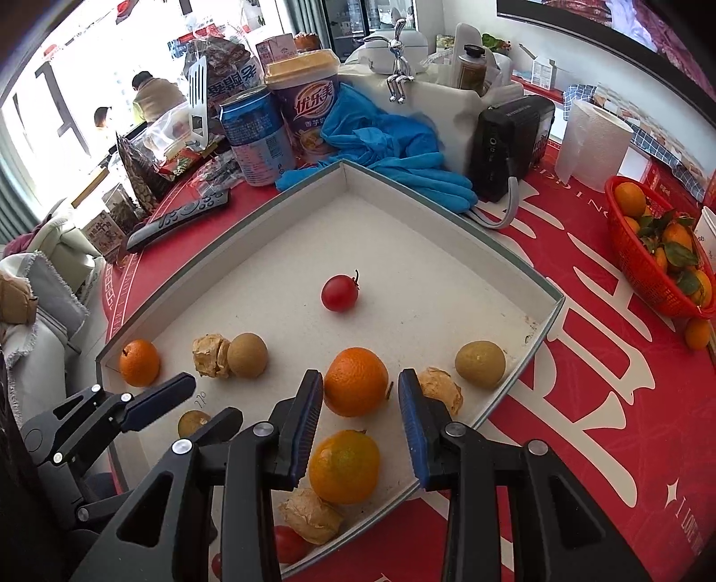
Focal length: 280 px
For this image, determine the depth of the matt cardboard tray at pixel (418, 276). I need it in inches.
7.2
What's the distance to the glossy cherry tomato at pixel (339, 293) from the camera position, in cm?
16.0
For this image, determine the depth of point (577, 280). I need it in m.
0.167
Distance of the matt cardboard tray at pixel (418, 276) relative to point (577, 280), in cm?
13.1
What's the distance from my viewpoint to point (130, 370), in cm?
14.4
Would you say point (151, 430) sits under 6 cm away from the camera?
Nope.
